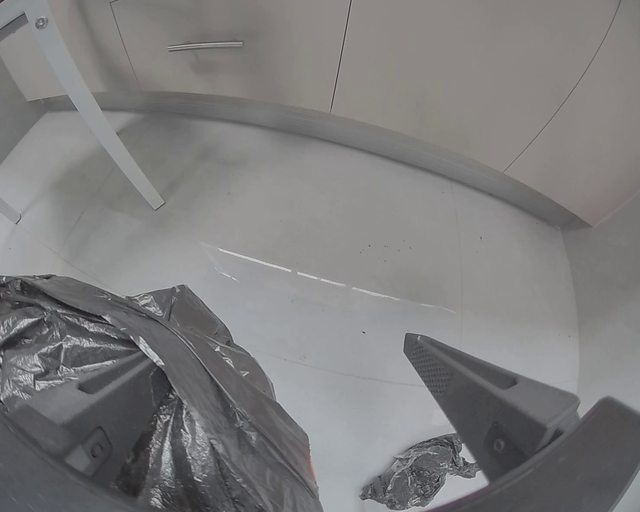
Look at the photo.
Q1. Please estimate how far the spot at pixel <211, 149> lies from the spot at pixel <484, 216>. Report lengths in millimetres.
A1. About 663 mm.

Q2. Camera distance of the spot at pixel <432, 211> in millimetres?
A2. About 457 mm.

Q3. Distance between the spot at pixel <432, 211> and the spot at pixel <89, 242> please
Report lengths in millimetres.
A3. About 714 mm.

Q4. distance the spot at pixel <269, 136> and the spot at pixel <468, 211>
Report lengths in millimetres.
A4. About 501 mm.

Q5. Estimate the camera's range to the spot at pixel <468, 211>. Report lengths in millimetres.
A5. About 476 mm.

